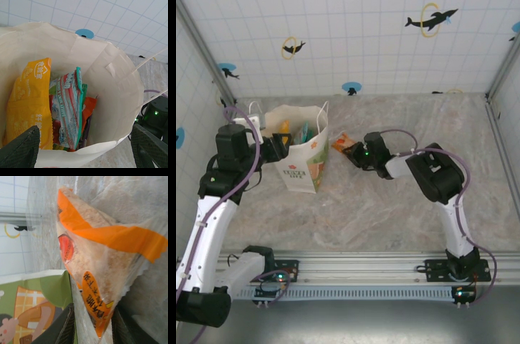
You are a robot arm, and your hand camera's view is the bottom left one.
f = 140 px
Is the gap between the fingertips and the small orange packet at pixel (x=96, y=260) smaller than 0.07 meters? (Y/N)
Y.
